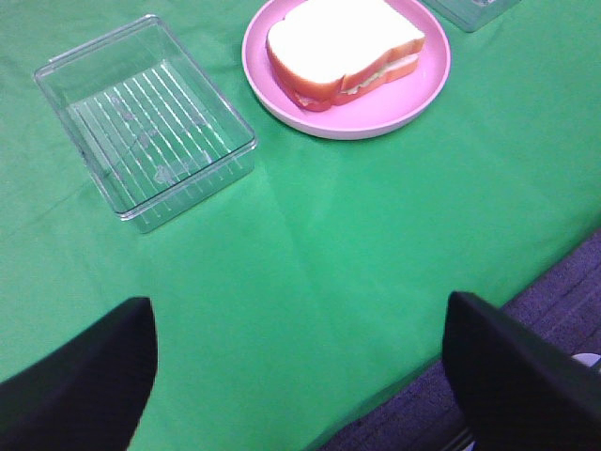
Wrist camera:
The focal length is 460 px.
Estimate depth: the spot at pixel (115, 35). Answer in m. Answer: approximately 0.458 meters
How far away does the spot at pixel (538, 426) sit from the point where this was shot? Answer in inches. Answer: approximately 3.1 inches
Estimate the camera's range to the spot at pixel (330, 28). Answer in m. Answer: approximately 0.455 meters
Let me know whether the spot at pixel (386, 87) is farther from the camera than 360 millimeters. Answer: yes
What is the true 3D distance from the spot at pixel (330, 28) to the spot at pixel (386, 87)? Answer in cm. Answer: approximately 8.4 centimeters
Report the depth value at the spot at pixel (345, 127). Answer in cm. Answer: approximately 45.7 centimeters
